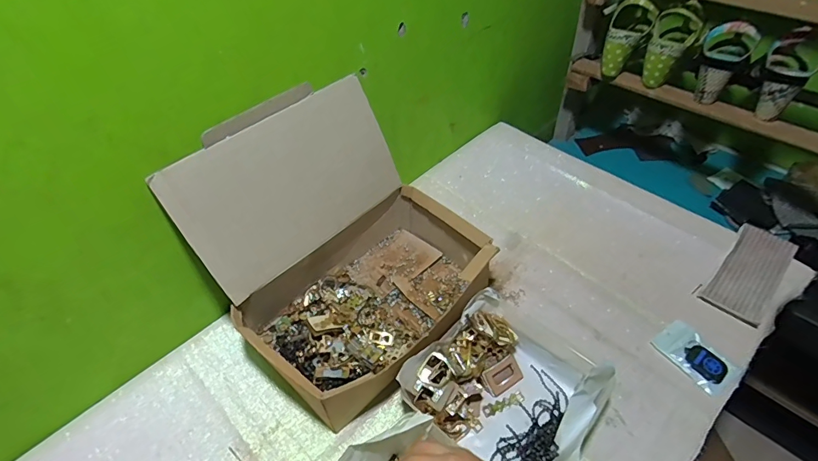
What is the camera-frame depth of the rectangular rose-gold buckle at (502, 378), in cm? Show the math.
Edges: (484, 387), (518, 365)
True span parallel to the image plane ≈ 5.5 cm
Span in the image = √((518 − 484)² + (387 − 365)²) = 40 px
Focal length ≈ 440 px
Distance = focal length × true span ÷ span in the image = 440 × 5.5 ÷ 40 = 60.5 cm
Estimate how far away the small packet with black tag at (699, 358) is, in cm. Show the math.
Edges: (663, 328), (728, 385)
True span parallel to the image plane ≈ 12.1 cm
Span in the image = √((728 − 663)² + (385 − 328)²) = 86 px
Distance = focal length × true span ÷ span in the image = 440 × 12.1 ÷ 86 = 61.9 cm
